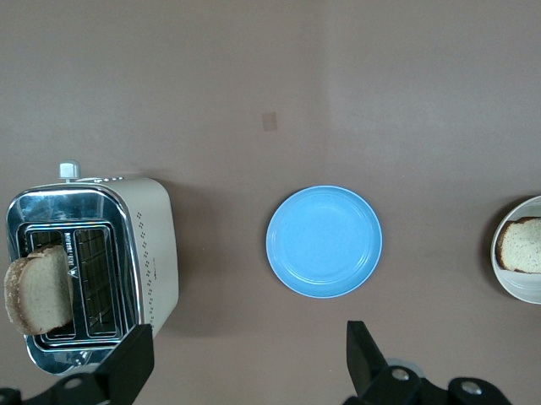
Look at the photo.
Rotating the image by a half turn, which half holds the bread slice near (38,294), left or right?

right

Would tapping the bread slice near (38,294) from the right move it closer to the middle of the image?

no

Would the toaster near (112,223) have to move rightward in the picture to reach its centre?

yes

